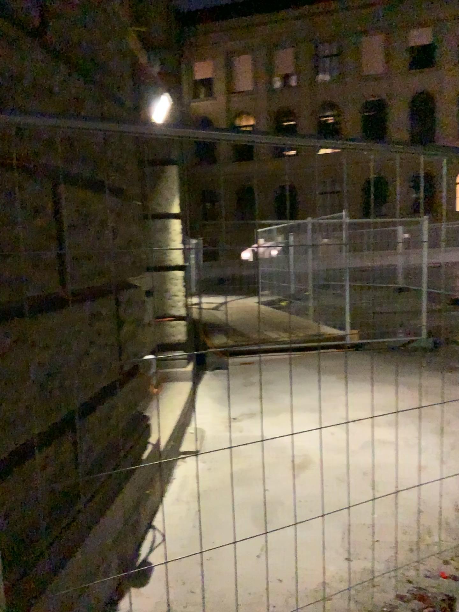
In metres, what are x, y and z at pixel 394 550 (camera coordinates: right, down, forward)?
(0.87, 1.32, 2.68)

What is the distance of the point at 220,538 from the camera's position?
110 inches

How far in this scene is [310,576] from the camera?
250 centimetres

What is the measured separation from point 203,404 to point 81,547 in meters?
2.35

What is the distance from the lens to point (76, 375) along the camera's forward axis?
212cm

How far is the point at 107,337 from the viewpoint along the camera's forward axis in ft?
8.27

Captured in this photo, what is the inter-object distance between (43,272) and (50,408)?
51 cm

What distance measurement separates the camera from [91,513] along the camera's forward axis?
2.07 m

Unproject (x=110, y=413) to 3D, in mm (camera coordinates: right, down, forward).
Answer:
(-564, 544, 2428)

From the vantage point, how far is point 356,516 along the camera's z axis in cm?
298

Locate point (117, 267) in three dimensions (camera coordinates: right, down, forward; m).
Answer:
(-0.59, -0.17, 2.68)

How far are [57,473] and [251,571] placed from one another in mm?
1269

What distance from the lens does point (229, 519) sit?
296cm

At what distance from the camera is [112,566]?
216cm

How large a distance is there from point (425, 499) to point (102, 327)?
7.00 feet

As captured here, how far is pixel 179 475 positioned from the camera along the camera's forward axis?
3418 mm
